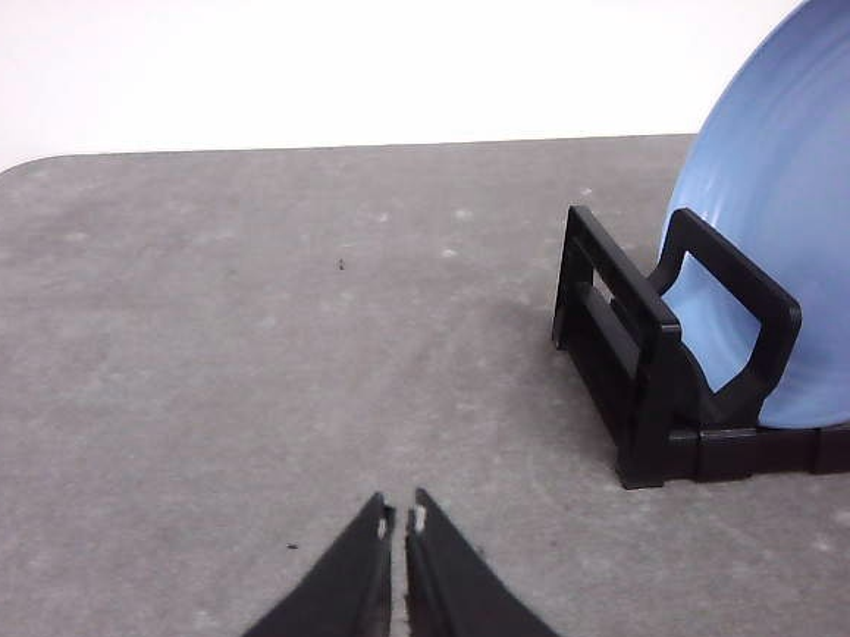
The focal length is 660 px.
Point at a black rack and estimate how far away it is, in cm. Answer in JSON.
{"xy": [676, 429], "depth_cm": 27.9}
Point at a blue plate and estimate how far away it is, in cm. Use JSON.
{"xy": [767, 169], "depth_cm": 34.2}
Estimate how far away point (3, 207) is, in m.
0.58
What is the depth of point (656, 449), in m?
0.27
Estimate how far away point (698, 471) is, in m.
0.28
